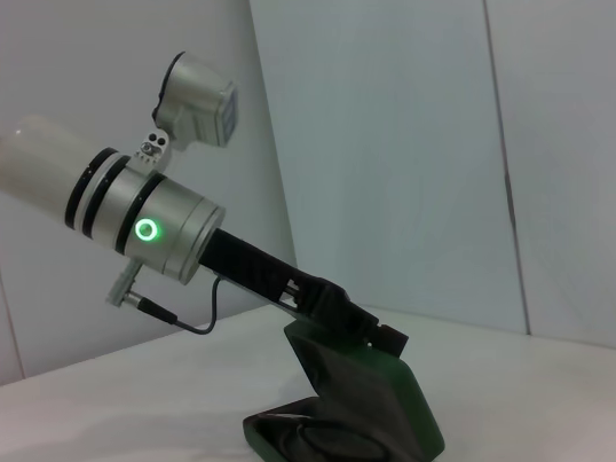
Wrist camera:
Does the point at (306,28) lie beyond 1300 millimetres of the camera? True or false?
False.
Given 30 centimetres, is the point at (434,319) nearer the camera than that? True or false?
False.
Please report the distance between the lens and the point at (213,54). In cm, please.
Looks like 90.5 centimetres.
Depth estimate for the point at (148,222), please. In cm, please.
About 40.0 centimetres.
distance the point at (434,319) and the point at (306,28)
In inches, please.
~14.6 inches
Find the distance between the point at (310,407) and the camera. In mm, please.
About 504 millimetres from the camera.
